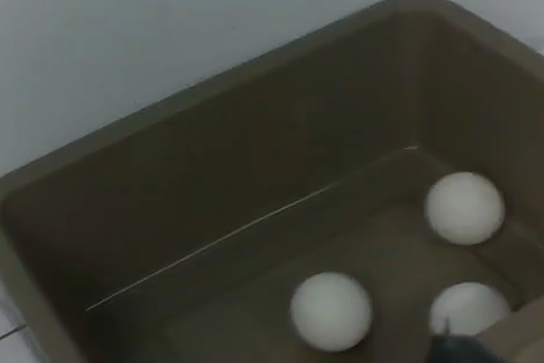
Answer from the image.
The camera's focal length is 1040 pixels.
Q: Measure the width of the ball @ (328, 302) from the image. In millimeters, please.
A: About 40 mm, judging by the image.
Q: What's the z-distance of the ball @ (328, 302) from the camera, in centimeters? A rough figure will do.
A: It's 52 cm away.
